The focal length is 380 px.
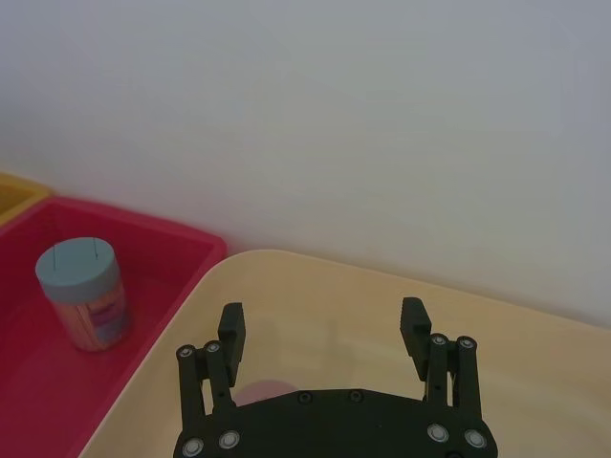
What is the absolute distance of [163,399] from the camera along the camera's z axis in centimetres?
23.8

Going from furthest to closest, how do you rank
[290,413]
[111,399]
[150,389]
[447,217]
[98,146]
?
[98,146] > [447,217] > [150,389] > [111,399] > [290,413]

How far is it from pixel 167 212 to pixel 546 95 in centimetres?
29.1

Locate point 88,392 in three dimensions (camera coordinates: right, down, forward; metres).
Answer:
(-0.153, 0.115, 0.263)

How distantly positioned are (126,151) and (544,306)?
1.158 feet

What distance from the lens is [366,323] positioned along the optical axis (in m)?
0.31

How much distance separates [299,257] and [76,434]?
188mm

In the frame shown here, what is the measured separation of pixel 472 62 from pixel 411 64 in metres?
0.03

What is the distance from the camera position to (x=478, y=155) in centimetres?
23.1

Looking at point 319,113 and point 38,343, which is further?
point 38,343

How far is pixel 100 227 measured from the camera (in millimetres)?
328

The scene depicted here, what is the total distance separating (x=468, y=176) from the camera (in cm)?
24.1

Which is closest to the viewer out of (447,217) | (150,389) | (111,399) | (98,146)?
(111,399)

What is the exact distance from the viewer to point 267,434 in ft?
0.32

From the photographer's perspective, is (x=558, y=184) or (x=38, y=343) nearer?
(x=558, y=184)

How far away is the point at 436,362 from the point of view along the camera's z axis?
139mm

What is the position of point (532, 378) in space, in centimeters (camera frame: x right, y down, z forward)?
(16.8, 11.1, 27.6)

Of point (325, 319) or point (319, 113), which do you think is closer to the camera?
point (319, 113)

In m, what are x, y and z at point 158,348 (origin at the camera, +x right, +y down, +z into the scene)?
(-0.088, 0.072, 0.224)

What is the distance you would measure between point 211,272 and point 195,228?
72 mm

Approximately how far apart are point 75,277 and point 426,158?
0.24 meters

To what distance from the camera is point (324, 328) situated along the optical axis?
0.32 metres

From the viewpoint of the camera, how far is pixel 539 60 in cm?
19.6
